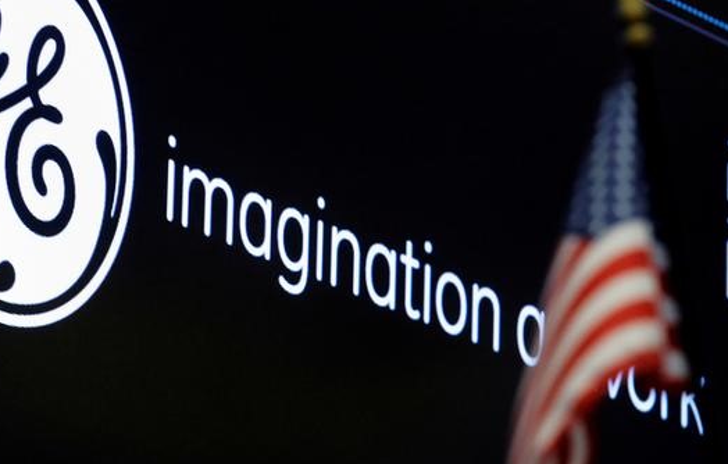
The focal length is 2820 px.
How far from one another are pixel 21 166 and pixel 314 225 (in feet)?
1.76

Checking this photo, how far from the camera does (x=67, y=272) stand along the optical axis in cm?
369

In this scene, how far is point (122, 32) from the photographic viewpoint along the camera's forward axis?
3849 millimetres

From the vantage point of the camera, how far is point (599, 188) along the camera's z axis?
11.8ft

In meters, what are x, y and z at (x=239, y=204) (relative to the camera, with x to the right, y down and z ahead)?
(-0.17, -0.04, 3.94)

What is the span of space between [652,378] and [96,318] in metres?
1.01

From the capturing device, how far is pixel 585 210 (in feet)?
11.8

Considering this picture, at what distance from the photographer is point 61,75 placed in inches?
148

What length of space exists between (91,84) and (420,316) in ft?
2.22

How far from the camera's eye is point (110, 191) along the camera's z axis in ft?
12.4

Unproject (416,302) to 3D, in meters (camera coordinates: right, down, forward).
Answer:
(0.08, 0.10, 4.18)

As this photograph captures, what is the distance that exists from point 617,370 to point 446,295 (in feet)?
2.00

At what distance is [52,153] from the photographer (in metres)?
3.72

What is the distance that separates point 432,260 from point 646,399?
1.65ft

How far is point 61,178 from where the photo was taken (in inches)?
147

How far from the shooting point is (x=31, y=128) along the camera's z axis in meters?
3.70

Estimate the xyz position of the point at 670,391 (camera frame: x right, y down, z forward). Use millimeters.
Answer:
(484, 252, 4470)

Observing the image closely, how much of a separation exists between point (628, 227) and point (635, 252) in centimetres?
3
